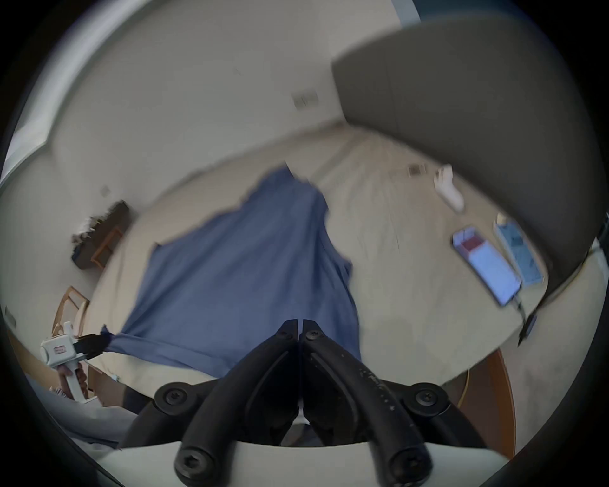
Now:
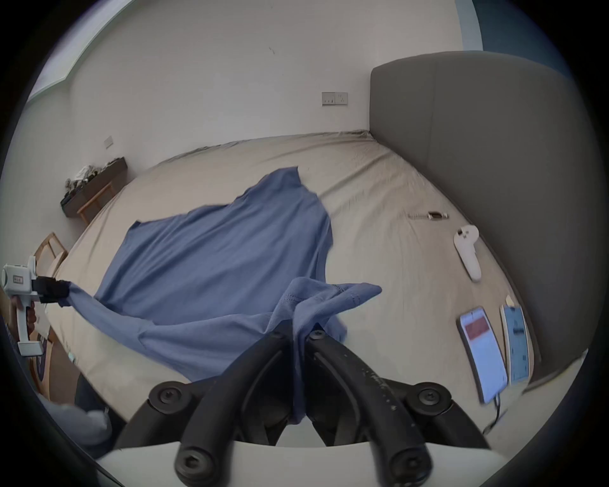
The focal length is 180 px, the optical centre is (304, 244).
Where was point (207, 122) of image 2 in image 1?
[195, 148]
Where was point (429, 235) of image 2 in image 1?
[411, 184]
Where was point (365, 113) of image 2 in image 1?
[336, 103]
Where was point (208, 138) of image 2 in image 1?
[199, 162]
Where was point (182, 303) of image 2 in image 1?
[215, 289]
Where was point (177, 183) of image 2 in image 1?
[184, 207]
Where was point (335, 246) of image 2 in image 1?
[332, 212]
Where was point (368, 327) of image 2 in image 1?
[373, 261]
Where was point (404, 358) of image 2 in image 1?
[411, 279]
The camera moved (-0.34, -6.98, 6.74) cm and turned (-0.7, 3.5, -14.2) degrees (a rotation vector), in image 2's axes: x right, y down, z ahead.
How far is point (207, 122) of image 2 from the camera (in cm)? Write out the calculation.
Same point in image 1: (195, 148)
Lens distortion: too large to triangulate
Depth ≈ 102.0 cm
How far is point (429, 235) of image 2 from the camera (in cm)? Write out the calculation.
Same point in image 1: (411, 184)
Lens distortion: too large to triangulate
Depth ≈ 35.6 cm
